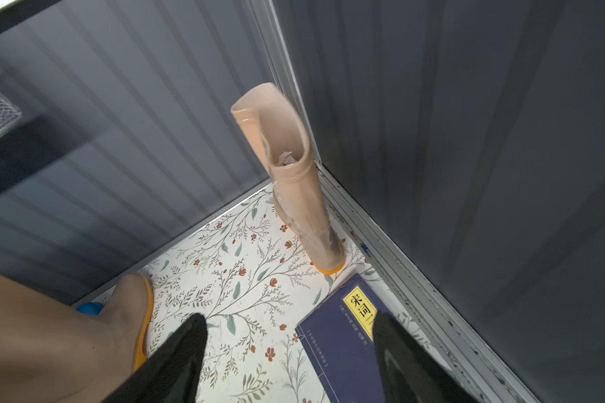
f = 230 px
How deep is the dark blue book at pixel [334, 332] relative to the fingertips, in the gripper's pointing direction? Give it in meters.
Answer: 0.151
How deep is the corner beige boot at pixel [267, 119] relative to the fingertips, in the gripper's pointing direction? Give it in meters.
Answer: 0.187
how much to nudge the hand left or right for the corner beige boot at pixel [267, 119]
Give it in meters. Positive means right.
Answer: -0.028
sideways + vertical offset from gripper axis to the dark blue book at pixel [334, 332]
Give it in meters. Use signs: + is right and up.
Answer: (+0.060, -0.223)
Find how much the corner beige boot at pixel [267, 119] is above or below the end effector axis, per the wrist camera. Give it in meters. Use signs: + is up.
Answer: +0.050
